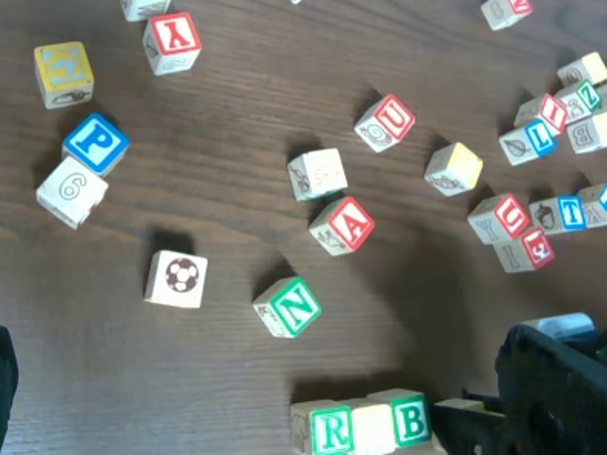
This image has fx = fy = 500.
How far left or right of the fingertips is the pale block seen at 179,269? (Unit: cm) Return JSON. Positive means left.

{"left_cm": 4.5}

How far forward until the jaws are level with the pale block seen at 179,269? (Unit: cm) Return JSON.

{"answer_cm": 17.8}

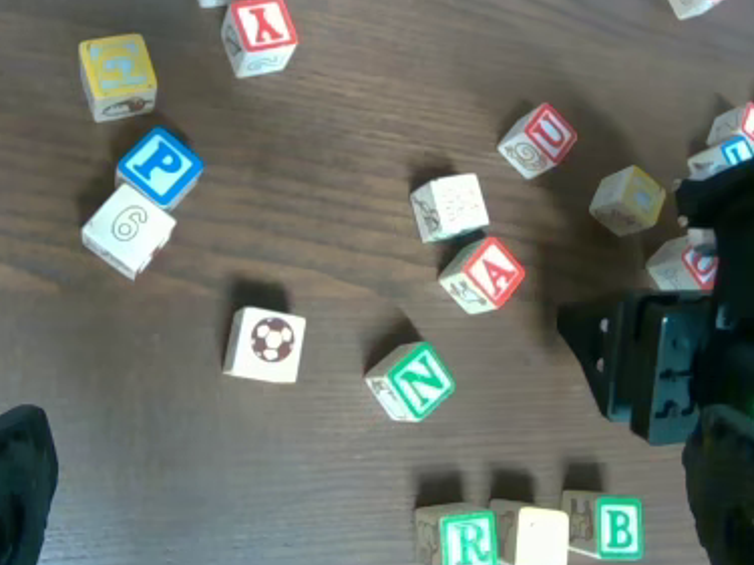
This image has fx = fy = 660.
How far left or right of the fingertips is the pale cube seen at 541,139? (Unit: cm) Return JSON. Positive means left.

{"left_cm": -10.6}

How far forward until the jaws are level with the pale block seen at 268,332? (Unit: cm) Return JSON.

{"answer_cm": 17.8}

